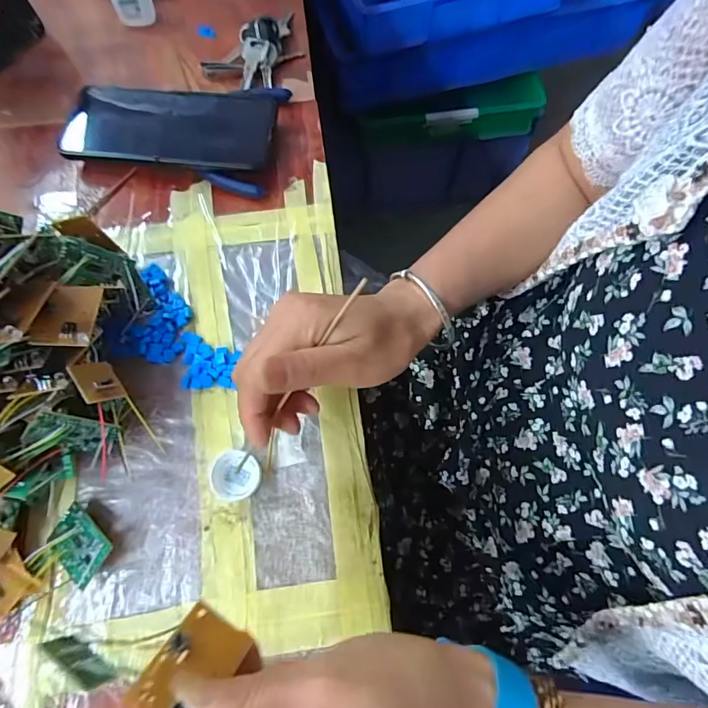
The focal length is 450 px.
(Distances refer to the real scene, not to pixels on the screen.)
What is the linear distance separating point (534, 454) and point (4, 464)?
0.33 m

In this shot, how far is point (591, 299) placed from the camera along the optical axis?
0.25 meters

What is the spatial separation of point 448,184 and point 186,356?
1054 millimetres

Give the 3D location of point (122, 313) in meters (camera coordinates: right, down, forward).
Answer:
(-0.171, -0.030, 0.331)

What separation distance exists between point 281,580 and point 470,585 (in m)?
0.18

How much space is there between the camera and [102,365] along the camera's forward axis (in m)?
0.28

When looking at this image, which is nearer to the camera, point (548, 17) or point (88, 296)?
point (88, 296)

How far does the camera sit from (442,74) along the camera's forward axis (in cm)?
82.2

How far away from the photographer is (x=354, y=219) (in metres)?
1.24

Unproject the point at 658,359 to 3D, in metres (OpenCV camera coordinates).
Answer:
(0.137, 0.002, 0.207)

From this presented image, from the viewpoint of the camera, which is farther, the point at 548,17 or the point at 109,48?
the point at 548,17

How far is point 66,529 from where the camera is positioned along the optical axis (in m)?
0.28

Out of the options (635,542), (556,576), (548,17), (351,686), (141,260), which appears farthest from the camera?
(548,17)

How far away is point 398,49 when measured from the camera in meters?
0.74

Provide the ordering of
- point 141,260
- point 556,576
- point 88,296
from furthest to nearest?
point 141,260 > point 556,576 > point 88,296

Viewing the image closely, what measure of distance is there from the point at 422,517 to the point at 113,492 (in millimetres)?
243

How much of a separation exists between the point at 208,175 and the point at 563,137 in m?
0.29

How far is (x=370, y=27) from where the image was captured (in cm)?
70.4

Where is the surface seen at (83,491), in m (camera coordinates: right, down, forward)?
(-0.178, 0.090, 0.298)

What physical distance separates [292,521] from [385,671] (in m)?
0.12

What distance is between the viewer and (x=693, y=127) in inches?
8.09

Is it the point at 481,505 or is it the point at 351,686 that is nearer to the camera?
the point at 351,686

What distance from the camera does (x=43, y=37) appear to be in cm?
46.6
